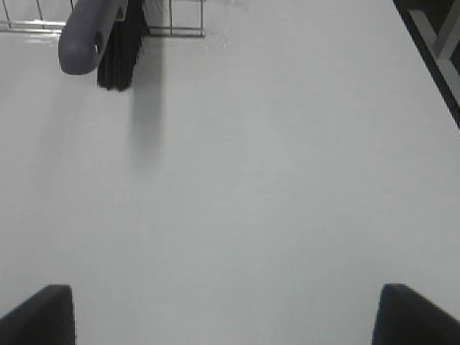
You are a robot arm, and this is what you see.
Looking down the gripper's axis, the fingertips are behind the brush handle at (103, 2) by 33.2 cm.
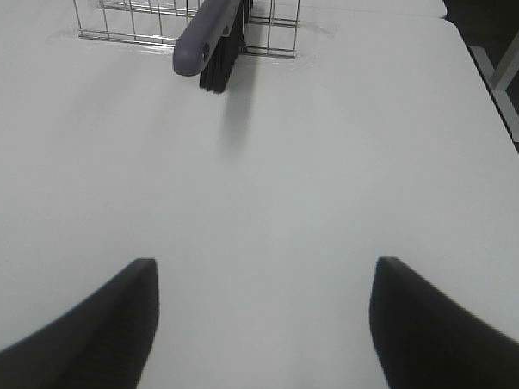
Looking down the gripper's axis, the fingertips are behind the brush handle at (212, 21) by 33.8 cm.
